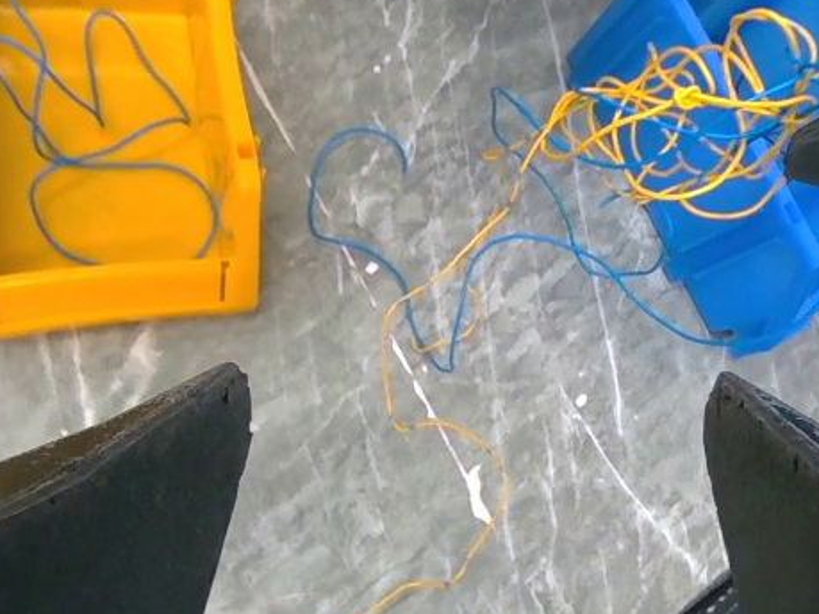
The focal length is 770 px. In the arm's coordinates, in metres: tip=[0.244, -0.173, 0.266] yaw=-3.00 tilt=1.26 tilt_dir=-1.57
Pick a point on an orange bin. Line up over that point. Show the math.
Orange bin: at (140, 163)
Going straight down, the gripper lands at: (271, 488)
Error right in the picture: about -0.083 m
Error up in the picture: about 0.149 m
Picture right, in the arm's axes = (cos(yaw), sin(yaw)) = (cos(-3.00), sin(-3.00)) = (-0.990, -0.141)
Picture up, in the arm's axes = (-sin(yaw), cos(yaw)) = (0.141, -0.990)
Move = error right * picture right + error up * picture up = -0.083 * (-0.990, -0.141) + 0.149 * (0.141, -0.990) = (0.103, -0.136) m
New position = tip + move = (0.244, -0.173) + (0.103, -0.136) = (0.347, -0.309) m
Distance to move = sqrt(0.103^2 + (-0.136)^2) = 0.171 m
Already lined up (within 0.02 m)? 0.171 >= 0.02, so no
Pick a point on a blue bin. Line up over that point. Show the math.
Blue bin: at (764, 268)
Going straight down, the gripper lands at: (271, 488)
Error right in the picture: about 0.243 m
Error up in the picture: about 0.128 m
Picture right, in the arm's axes = (cos(yaw), sin(yaw)) = (cos(-3.00), sin(-3.00)) = (-0.990, -0.141)
Picture up, in the arm's axes = (-sin(yaw), cos(yaw)) = (0.141, -0.990)
Move = error right * picture right + error up * picture up = 0.243 * (-0.990, -0.141) + 0.128 * (0.141, -0.990) = (-0.223, -0.161) m
New position = tip + move = (0.244, -0.173) + (-0.223, -0.161) = (0.021, -0.334) m
Distance to move = sqrt((-0.223)^2 + (-0.161)^2) = 0.275 m
Already lined up (within 0.02 m)? 0.275 >= 0.02, so no
